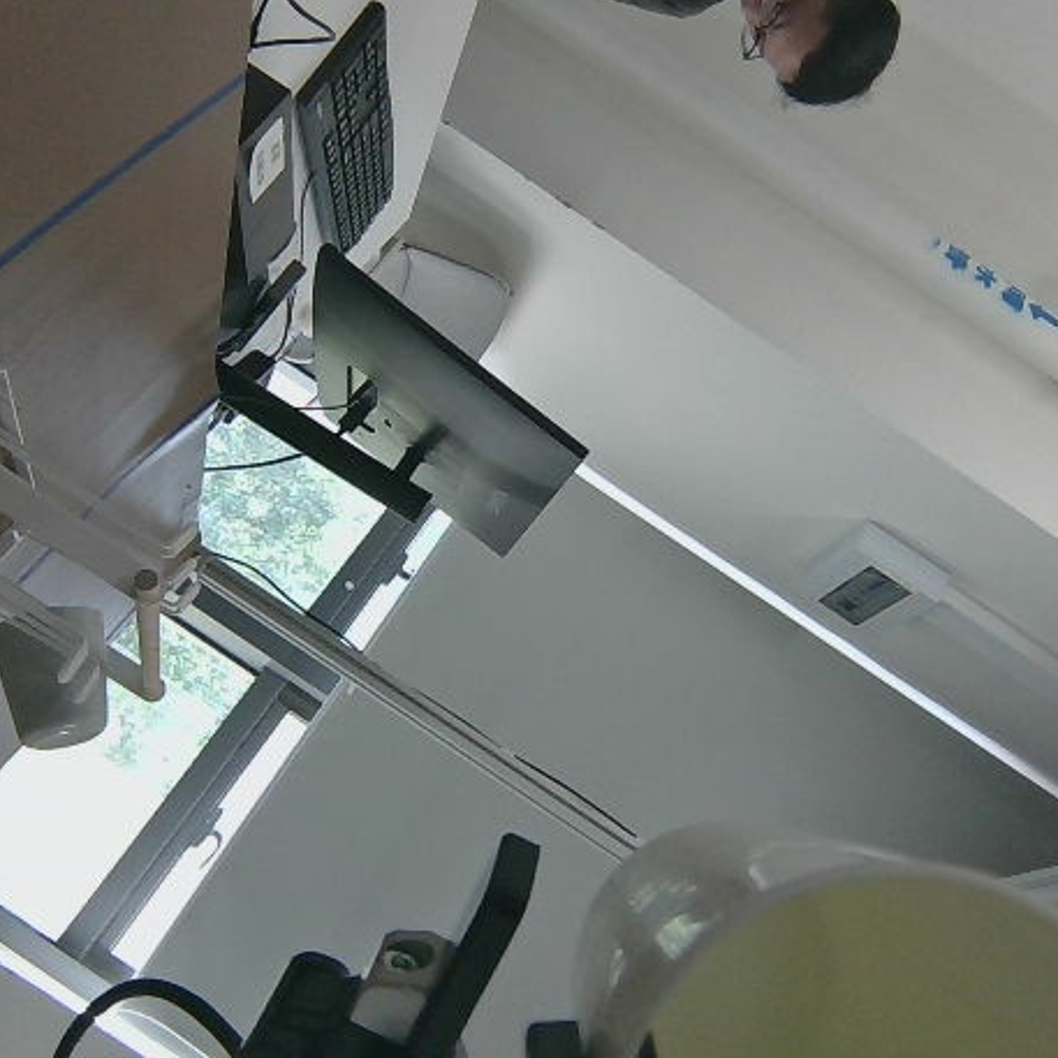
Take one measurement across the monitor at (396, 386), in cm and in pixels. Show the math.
Actual size ≈ 31.0 cm
Endpoints: (313, 320), (543, 503)
Size in the image = √((543 - 313)² + (503 - 320)²) = 294 px
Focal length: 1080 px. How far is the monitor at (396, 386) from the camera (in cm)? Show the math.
Depth = focal length × actual size / size in the image = 1080 × 31.0 / 294 = 113.9 cm
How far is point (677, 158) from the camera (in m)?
2.417
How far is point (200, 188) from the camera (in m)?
0.780
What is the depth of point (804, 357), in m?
2.322
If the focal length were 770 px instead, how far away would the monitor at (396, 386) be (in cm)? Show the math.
Depth = focal length × actual size / size in the image = 770 × 31.0 / 294 = 81.2 cm
